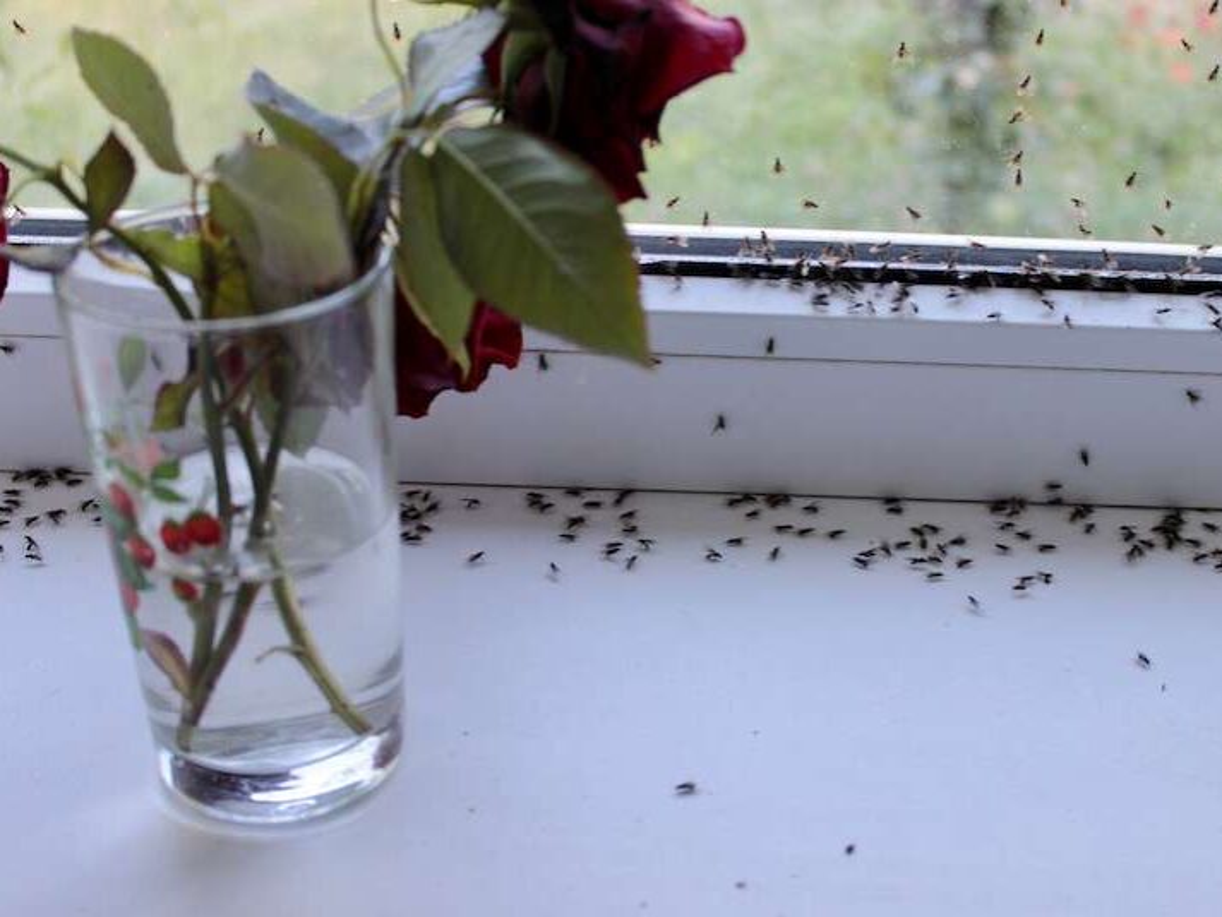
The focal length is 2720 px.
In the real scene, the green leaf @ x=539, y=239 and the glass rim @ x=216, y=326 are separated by 8.1 centimeters, point to point.
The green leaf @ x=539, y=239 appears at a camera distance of 56.3 centimeters.
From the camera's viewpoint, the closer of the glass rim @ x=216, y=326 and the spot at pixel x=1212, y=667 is the glass rim @ x=216, y=326.
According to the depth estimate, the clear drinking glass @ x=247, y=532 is 63.8 centimeters from the camera.
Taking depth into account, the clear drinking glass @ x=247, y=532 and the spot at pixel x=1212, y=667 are 29.2 centimeters apart.
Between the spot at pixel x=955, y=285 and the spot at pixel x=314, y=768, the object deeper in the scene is the spot at pixel x=955, y=285.
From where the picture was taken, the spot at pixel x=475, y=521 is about 82.9 centimeters away.
